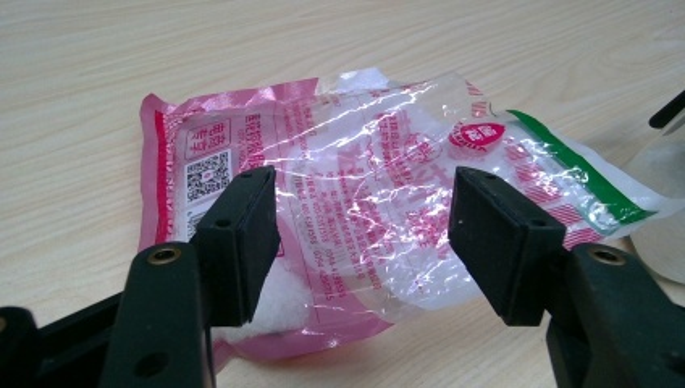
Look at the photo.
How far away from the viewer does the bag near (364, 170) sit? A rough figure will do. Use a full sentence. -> The camera's distance to the bag near (364, 170) comes out to 7 in.
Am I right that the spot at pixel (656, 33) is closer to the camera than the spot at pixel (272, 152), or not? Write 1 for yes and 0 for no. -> 0
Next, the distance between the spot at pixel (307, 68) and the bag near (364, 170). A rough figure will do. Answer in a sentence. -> Going straight from the spot at pixel (307, 68) to the bag near (364, 170) covers 5 in.
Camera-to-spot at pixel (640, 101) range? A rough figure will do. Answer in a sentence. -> The photo places the spot at pixel (640, 101) at a depth of 11 in.
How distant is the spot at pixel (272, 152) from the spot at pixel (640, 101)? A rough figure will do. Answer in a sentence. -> Taking depth into account, the spot at pixel (640, 101) and the spot at pixel (272, 152) are 11 in apart.
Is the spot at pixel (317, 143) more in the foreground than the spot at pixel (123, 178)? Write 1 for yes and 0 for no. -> 1
